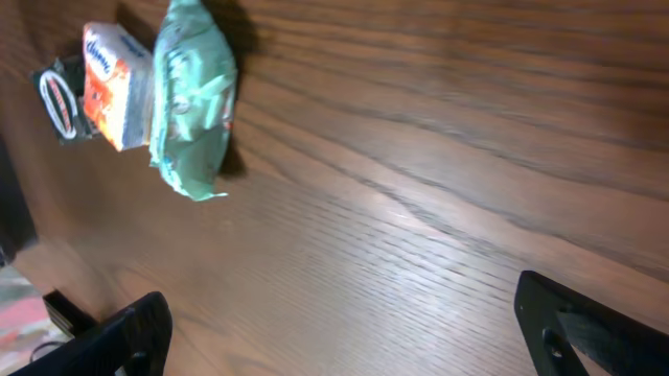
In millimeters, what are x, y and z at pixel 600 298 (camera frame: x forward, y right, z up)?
(139, 112, -46)

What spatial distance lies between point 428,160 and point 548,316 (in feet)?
0.294

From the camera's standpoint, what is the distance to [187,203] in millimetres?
275

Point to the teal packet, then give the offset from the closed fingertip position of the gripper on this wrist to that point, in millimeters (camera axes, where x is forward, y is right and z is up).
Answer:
(188, 99), offset (92, -79, 83)

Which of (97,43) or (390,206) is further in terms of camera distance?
(97,43)

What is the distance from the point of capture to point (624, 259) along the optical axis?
13.0cm

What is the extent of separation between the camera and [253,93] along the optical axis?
0.199 meters

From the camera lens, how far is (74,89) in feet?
0.864

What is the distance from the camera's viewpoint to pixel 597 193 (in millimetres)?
127

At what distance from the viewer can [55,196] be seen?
1.410ft

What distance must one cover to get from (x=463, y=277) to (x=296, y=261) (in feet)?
0.357

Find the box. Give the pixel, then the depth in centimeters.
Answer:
[61,101], 27.9 centimeters

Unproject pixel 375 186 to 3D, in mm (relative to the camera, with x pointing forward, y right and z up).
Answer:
(177, 23, 0)

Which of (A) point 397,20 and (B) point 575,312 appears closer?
(B) point 575,312

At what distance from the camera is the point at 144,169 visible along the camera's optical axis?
293 mm

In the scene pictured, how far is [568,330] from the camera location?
0.074 meters

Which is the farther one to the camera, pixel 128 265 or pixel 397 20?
pixel 128 265

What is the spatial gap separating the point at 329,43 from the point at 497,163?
94 mm

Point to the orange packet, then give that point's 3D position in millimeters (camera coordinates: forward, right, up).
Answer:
(115, 71), at (215, -138, 74)

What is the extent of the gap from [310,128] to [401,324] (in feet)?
0.413
